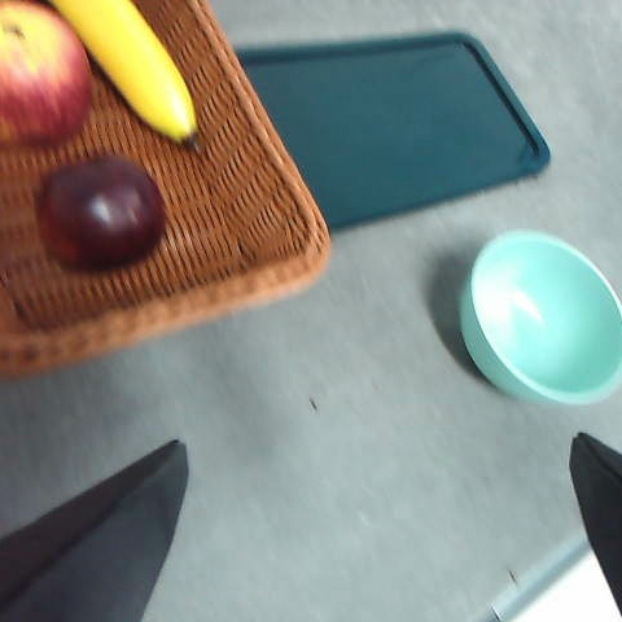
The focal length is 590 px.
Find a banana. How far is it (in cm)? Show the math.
Position in the image: (110, 26)
Edges: (112, 79), (160, 42)
Span in pixels = sqrt((160 - 112)**2 + (79 - 42)**2) = 61 px
Physical span ~ 3.7 cm
Depth = focal length * physical span / span in pixels = 590 * 3.7 / 61 = 35.8 cm
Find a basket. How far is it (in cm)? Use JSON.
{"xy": [246, 236], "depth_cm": 37.4}
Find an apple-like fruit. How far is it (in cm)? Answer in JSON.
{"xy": [25, 78], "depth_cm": 30.0}
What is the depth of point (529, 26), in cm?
62.6
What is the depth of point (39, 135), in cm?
32.8
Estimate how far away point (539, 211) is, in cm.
51.2
